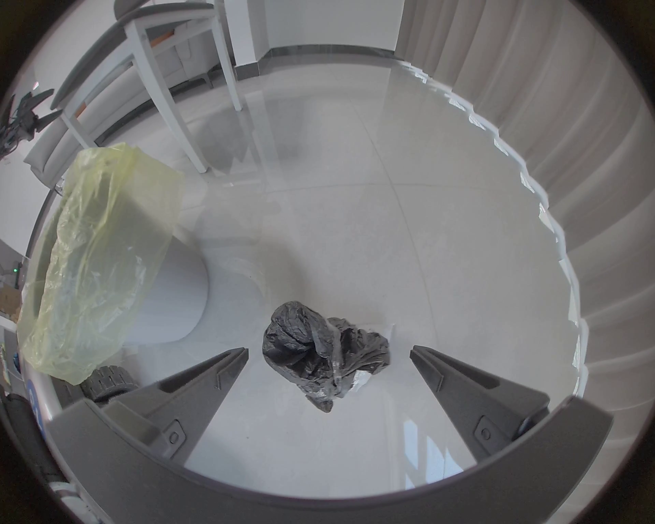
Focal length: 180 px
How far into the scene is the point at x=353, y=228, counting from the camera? 33.0 centimetres.
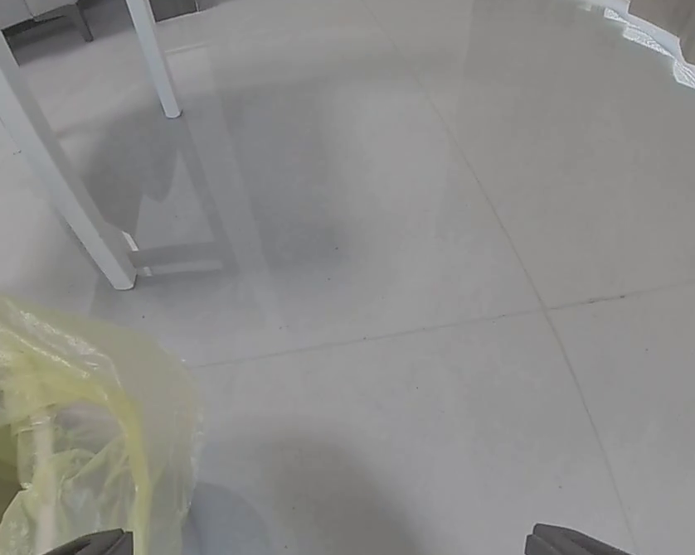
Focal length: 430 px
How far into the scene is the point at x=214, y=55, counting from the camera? 85.3 centimetres.
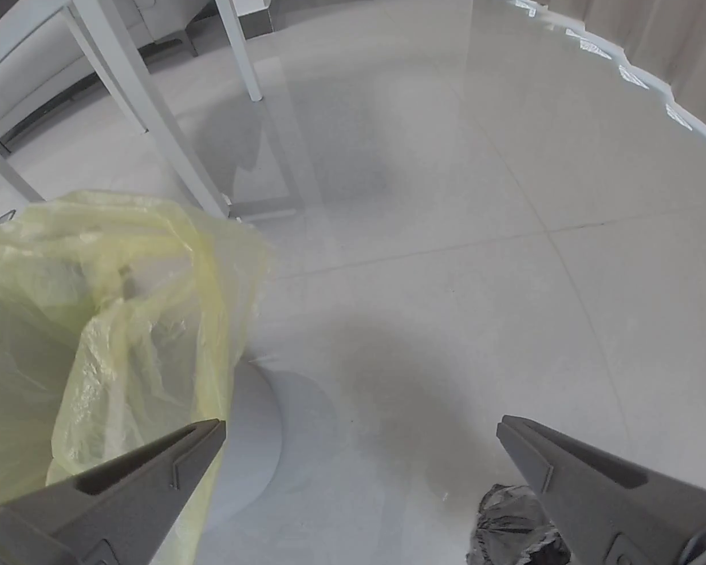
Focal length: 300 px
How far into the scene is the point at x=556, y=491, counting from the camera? 5.8 centimetres.
